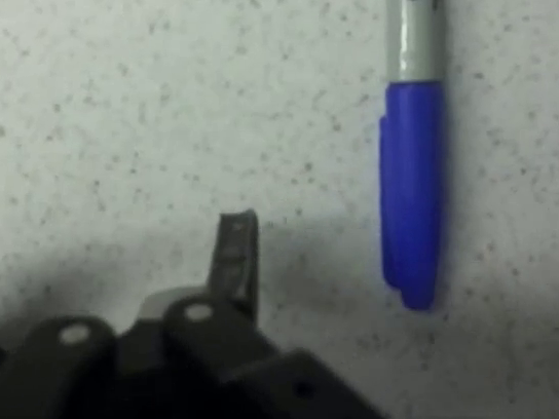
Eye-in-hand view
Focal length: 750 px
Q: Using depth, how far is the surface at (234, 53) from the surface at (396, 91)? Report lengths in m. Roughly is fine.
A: Best guess: 0.04 meters.
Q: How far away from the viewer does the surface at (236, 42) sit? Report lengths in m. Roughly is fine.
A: Approximately 0.18 meters.
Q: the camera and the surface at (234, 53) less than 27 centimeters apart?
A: yes
